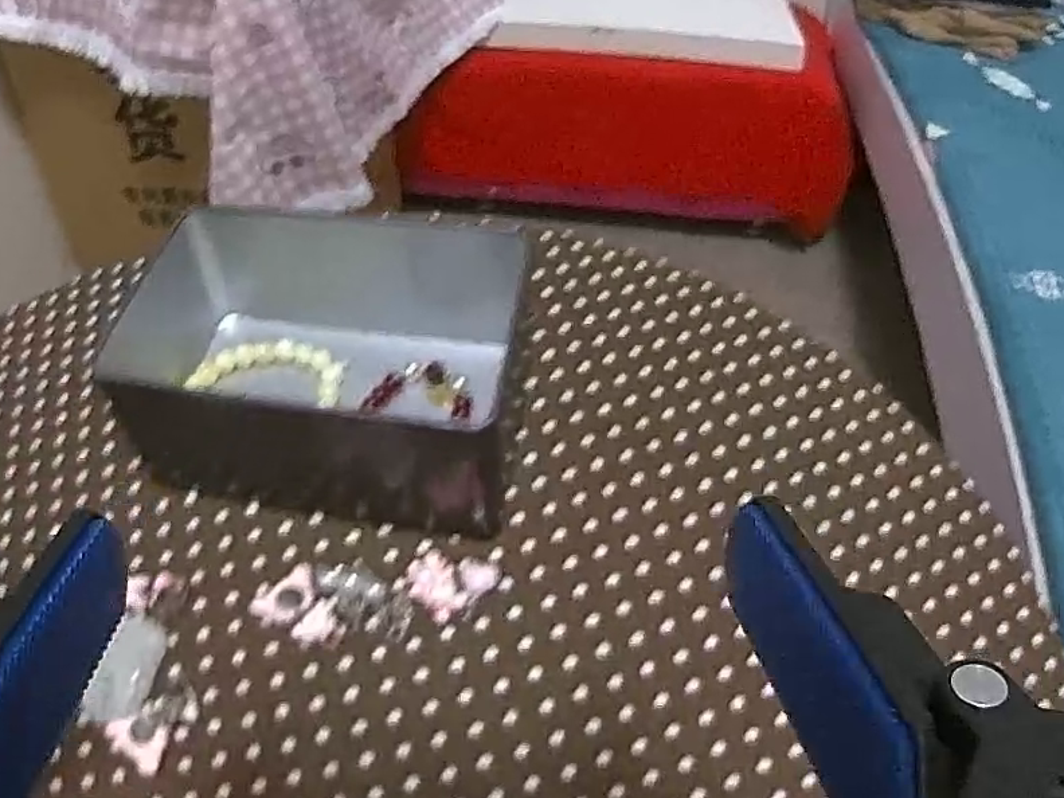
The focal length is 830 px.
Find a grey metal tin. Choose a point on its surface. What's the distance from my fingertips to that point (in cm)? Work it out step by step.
Where the fingertips would meet: at (423, 531), depth ≈ 12.9 cm
Grey metal tin: at (296, 465), depth ≈ 28.3 cm
Forward = object depth − fingertip depth = 28.3 − 12.9 = 15.4 cm
Right of the fingertips ≈ -4.3 cm
Down from the fingertips ≈ 2.0 cm
Straight-line distance = √(forward² + right² + down²) = √(15.4² + (-4.3)² + 2.0²) = 16.1 cm
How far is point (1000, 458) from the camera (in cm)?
64.9
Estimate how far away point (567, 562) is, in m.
0.287
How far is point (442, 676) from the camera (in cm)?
25.7
